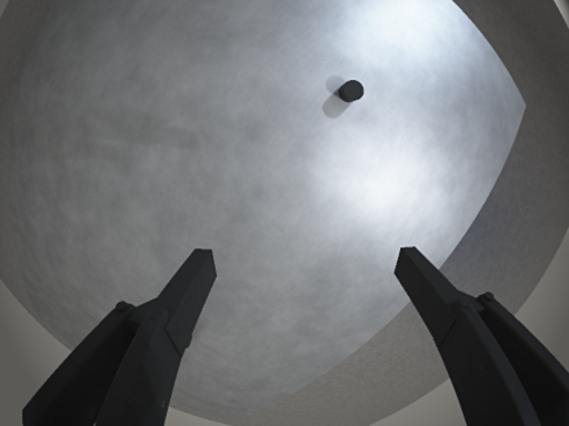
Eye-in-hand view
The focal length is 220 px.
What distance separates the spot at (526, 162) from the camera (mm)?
roughly 1082 millimetres

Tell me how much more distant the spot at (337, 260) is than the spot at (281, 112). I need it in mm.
roughly 77 millimetres

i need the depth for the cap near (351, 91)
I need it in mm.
roughly 223 millimetres

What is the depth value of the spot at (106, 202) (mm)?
roughly 284 millimetres

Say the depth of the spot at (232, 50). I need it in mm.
roughly 220 millimetres

